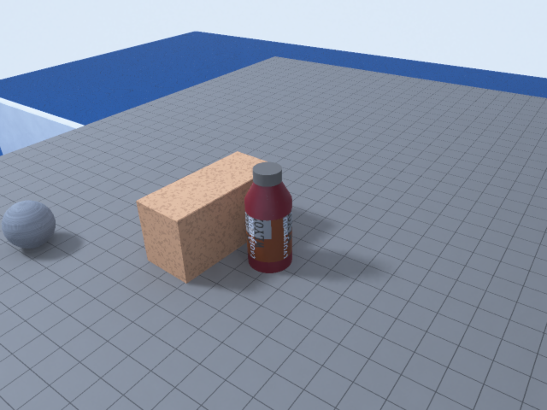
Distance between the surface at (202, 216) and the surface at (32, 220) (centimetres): 20.6 cm
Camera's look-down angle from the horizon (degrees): 31°
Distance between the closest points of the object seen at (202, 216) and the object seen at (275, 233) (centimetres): 1.7 cm
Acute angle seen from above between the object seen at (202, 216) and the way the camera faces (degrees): 40°
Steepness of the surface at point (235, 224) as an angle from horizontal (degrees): 90°
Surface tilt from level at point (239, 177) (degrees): 0°
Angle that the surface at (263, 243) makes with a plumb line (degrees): 0°
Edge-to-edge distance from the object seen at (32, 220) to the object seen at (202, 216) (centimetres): 12.1 cm
